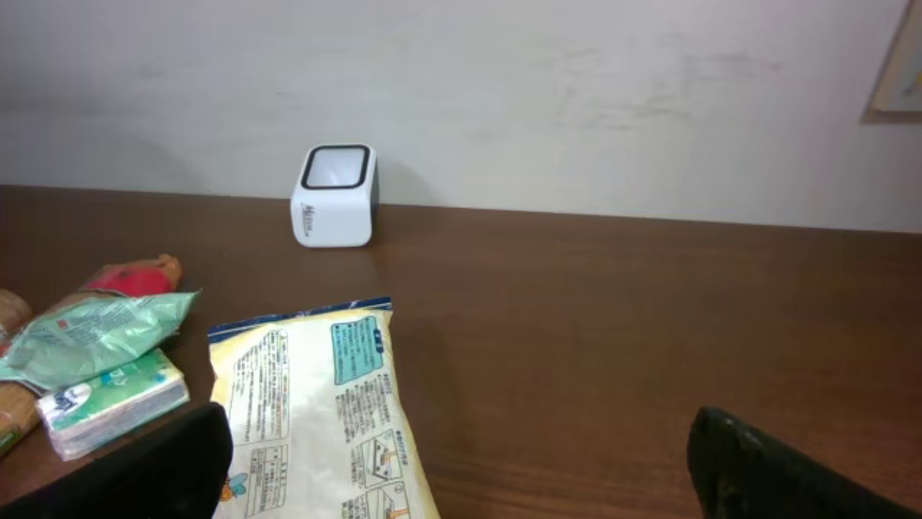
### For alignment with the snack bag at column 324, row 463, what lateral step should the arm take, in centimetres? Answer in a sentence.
My estimate is 7.3 centimetres to the left.

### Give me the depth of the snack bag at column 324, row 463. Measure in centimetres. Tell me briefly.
Somewhere near 25.3 centimetres.

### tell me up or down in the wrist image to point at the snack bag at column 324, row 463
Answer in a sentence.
Go down.

